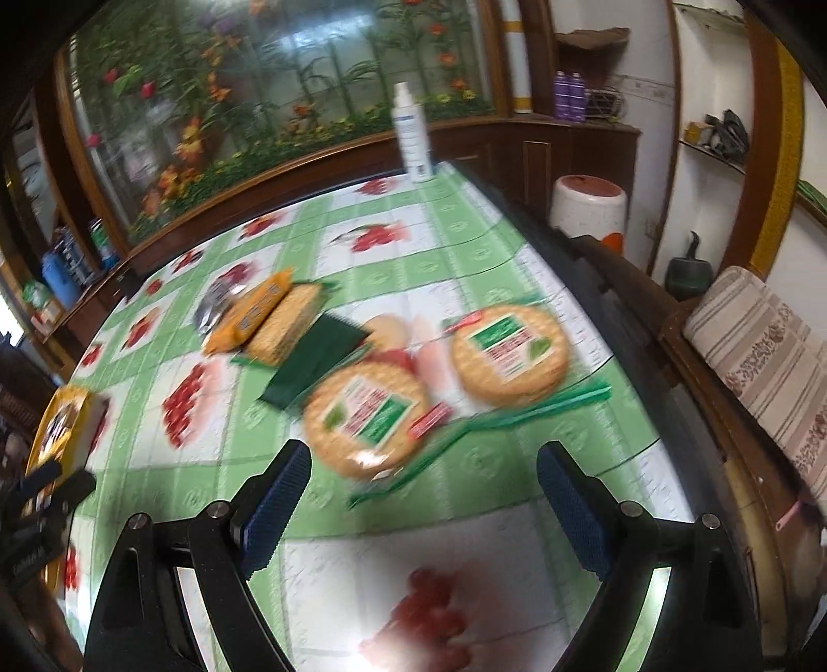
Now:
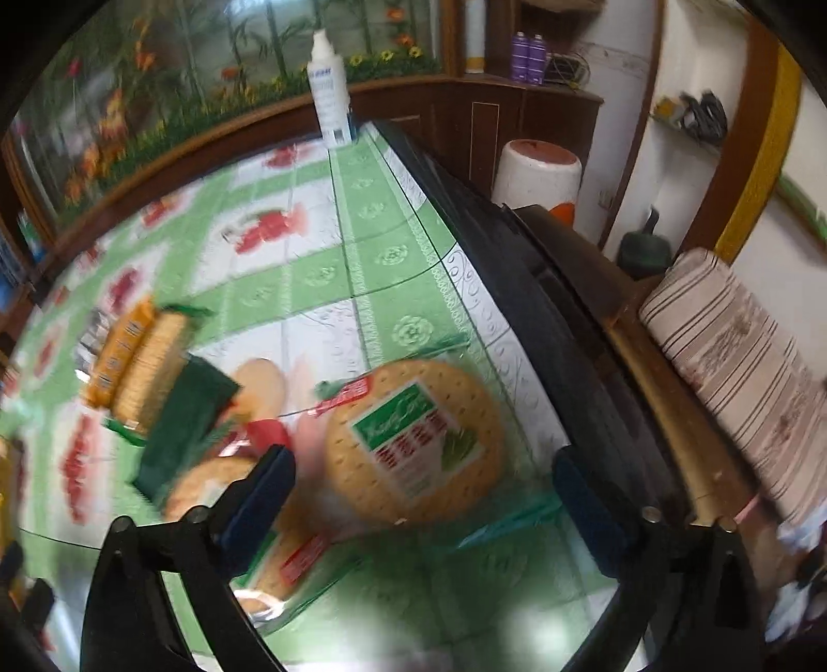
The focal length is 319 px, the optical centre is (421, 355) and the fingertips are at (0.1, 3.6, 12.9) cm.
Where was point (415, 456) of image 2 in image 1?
[512, 352]
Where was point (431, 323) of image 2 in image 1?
[512, 291]
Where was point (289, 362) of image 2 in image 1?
[410, 316]
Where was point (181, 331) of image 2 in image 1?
[314, 295]
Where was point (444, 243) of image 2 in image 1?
[516, 244]
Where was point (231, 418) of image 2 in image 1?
[364, 349]
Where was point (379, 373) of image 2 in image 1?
[485, 311]
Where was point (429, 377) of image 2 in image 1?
[519, 313]
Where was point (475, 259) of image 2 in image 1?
[539, 251]
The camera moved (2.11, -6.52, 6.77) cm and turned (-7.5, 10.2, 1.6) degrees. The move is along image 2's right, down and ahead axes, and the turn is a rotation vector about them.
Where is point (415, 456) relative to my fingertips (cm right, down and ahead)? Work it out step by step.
Same point in image 1: (512, 352)
Lens distortion: small
With the camera's turn undone = (512, 352) rotated by (7.5, -10.2, -1.6) degrees = (453, 309)
Shift in y = 309 − 456 = -147 px
Pixels from centre = 309 − 355 = -46 px
Depth = (focal length × move down − pixels from centre × move ahead) / shift = (319 × (-6.52) − (-46) × 6.77) / (-147) = (-2079.88 − (-311.42)) / (-147) = -1768.46 / (-147) = 12.0 cm
Right of the camera ≈ -0.2 cm
Down from the camera ≈ 4.0 cm
From the fingertips = (right, down, depth) − fingertips = (-0.2, 4.0, 12.0) − (0.1, 3.6, 12.9) = (-0.3, 0.4, -0.9) cm
Between the fingers? yes
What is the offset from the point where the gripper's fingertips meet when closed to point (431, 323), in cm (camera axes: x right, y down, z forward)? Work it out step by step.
Same point in image 1: (512, 291)
Lens distortion: small
With the camera's turn undone = (512, 291) rotated by (7.5, -10.2, -1.6) degrees = (453, 247)
Shift in y = 247 − 323 = -76 px
Pixels from centre = 247 − 355 = -108 px
Depth = (focal length × move down − pixels from centre × move ahead) / shift = (319 × (-6.52) − (-108) × 6.77) / (-76) = (-2079.88 − (-731.16)) / (-76) = -1348.72 / (-76) = 17.7 cm
Right of the camera = (x − centre x) × depth / focal length = (431 − 421) × 17.7 / 319 = 0.6 cm
Down from the camera = (y − centre y) × depth / focal length = (323 − 355) × 17.7 / 319 = -1.8 cm
From the fingertips = (right, down, depth) − fingertips = (0.6, -1.8, 17.7) − (0.1, 3.6, 12.9) = (0.5, -5.4, 4.8) cm
Between the fingers? no
